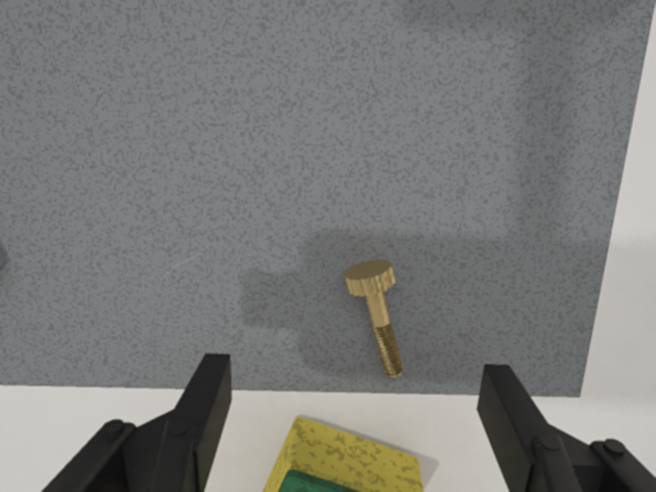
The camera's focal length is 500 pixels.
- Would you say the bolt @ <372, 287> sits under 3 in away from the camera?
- No.
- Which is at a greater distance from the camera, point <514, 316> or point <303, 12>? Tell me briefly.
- point <514, 316>
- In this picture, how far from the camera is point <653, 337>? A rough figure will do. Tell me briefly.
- Estimated at 8 in.
